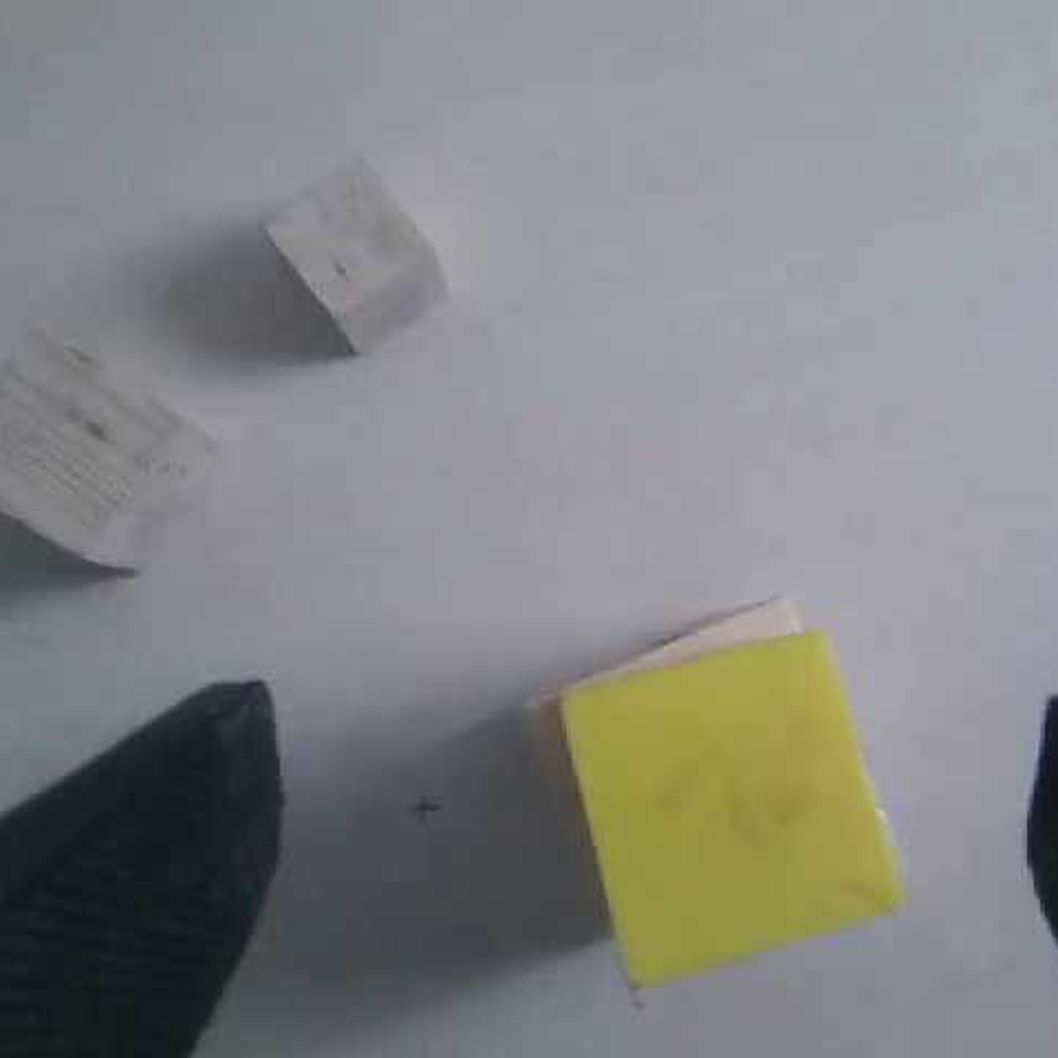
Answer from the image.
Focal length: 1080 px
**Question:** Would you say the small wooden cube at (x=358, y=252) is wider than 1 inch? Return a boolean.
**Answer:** true

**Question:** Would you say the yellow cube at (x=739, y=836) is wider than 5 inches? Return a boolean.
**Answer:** false

